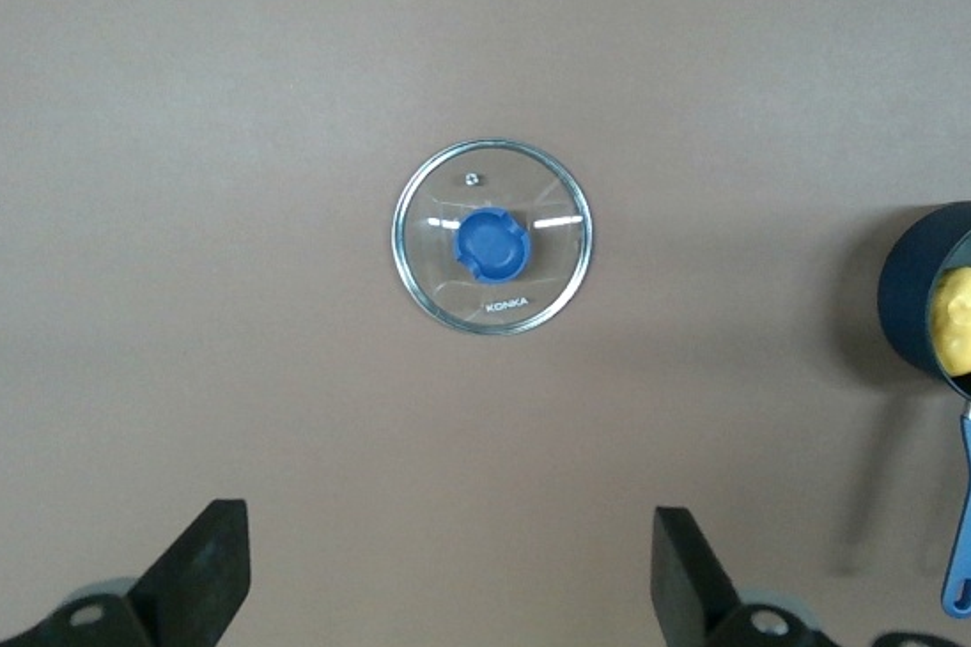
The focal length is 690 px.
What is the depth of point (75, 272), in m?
0.611
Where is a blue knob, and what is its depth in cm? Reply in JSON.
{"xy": [491, 243], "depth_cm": 54.3}
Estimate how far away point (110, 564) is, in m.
0.656
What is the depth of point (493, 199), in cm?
59.9
